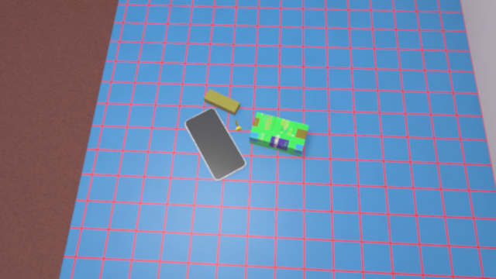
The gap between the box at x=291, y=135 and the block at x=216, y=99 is 4.7 cm.
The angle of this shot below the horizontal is 69°.
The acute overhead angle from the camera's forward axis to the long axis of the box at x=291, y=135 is 70°.
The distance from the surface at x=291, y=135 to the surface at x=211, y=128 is 17.4 cm.
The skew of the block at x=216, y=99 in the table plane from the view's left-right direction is 27°.
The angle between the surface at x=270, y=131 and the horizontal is 0°.
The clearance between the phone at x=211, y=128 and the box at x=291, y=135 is 2.8 cm.
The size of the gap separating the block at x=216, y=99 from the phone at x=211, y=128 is 0.7 cm.
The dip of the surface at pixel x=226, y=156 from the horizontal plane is 0°.
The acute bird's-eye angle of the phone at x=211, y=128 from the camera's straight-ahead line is 26°.
